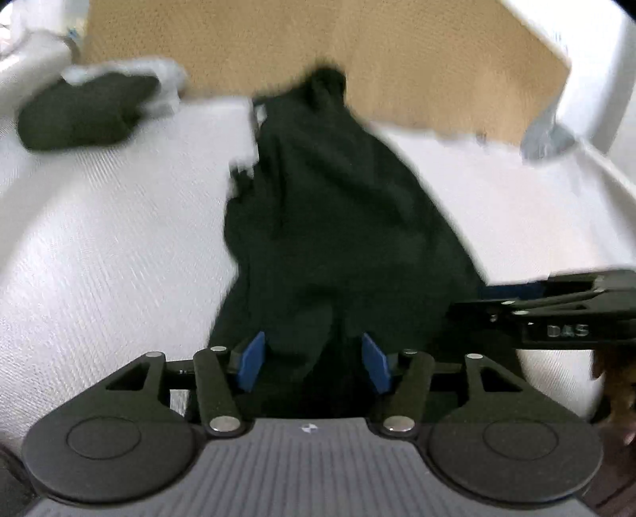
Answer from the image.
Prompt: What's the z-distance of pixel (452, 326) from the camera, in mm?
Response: About 174 mm

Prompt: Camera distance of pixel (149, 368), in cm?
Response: About 8.3 cm

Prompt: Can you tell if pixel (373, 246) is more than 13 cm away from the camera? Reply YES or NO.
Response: YES

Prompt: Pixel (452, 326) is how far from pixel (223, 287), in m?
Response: About 0.153 m

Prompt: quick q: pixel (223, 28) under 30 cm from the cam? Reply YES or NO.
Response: NO

